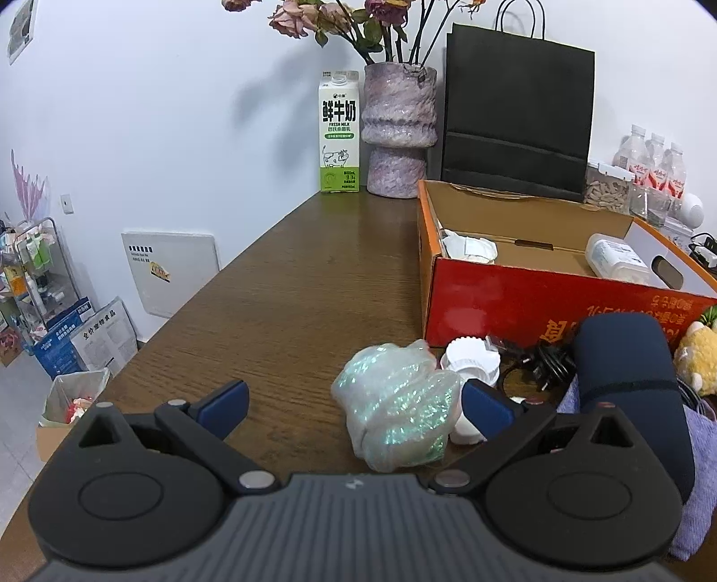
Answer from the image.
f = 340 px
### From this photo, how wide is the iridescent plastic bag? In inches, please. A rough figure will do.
2 in

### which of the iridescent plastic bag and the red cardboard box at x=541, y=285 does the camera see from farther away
the red cardboard box

